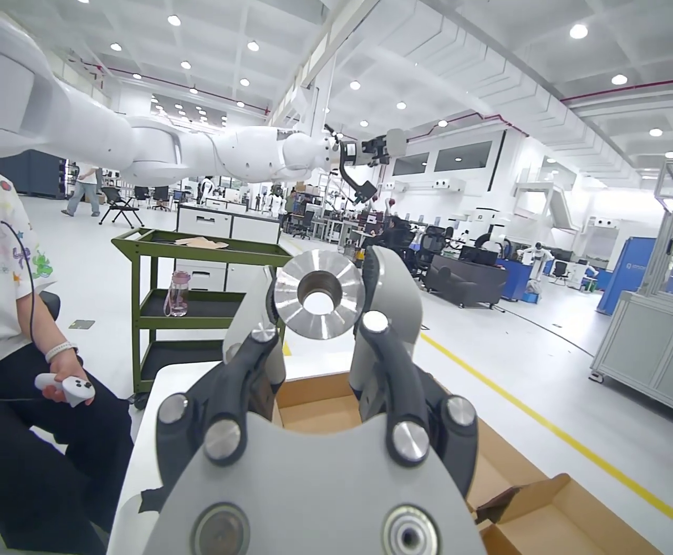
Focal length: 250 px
Estimate the camera's range to point [421, 353].
A) 6.4 ft
B) 3.1 ft
Answer:
A
From the camera, how far is point [277, 79]?
A) 46.1 ft
B) 16.7 ft
C) 27.7 ft
Answer:
B
is the camera less than 10 ft away from point [439, 104]
A) No
B) Yes
Answer:
A
depth of point [451, 231]
A) 13.1 ft
B) 6.9 ft
C) 1.9 ft
D) 3.6 ft
Answer:
A
For this image, determine the depth of point [215, 75].
A) 17.4 ft
B) 8.3 ft
Answer:
A
How far back from the lens is point [324, 215]?
A) 19.5 ft
B) 37.7 ft
Answer:
A
